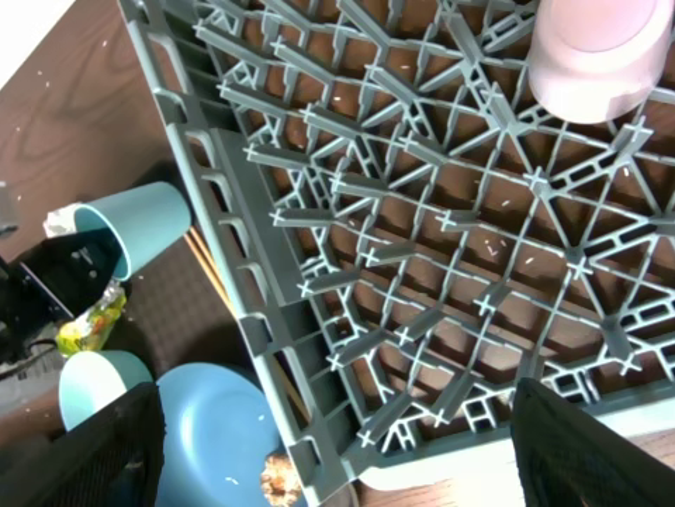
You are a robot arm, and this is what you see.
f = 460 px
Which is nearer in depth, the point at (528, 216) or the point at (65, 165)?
The point at (528, 216).
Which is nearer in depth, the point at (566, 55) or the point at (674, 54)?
The point at (566, 55).
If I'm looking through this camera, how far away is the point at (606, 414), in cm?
28.8 centimeters.
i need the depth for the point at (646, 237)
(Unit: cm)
28.1 centimeters.
